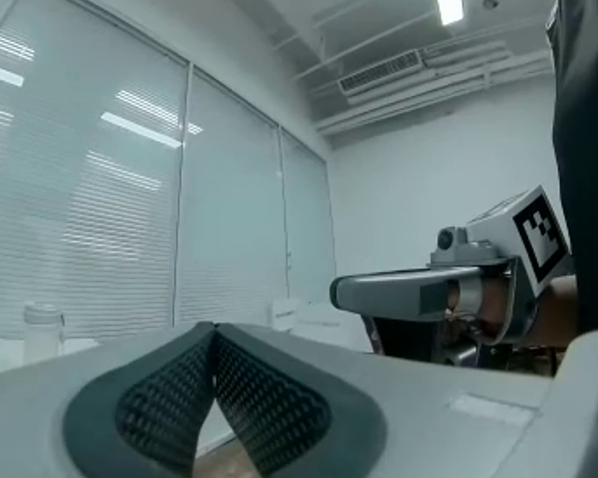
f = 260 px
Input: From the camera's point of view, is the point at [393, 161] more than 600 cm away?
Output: No.
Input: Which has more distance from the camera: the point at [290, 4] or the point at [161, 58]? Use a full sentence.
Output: Of the two, the point at [161, 58] and the point at [290, 4], the farther is the point at [290, 4].
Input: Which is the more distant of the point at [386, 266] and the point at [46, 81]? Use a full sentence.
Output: For the point at [386, 266] versus the point at [46, 81], the deeper object is the point at [386, 266].
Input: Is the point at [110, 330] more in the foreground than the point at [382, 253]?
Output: Yes.
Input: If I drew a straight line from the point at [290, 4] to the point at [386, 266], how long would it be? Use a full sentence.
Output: A straight line from the point at [290, 4] to the point at [386, 266] would be 278 cm long.
